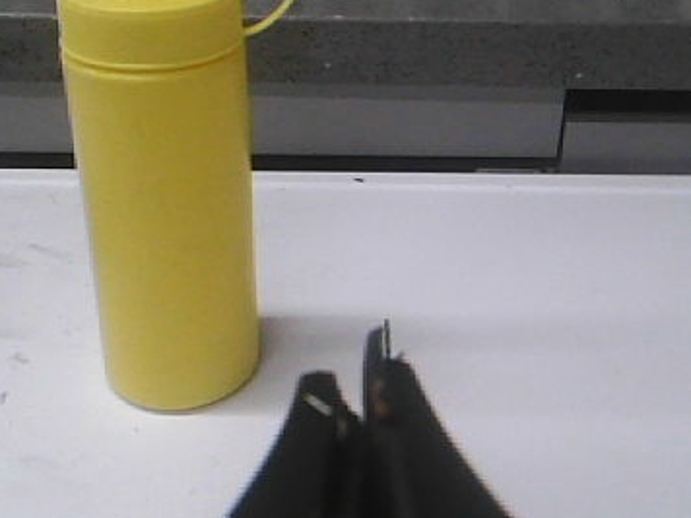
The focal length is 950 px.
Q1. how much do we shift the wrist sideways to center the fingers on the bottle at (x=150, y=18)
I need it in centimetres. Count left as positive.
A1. +6.5

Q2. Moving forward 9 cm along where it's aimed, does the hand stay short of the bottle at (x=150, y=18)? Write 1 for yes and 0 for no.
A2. 1

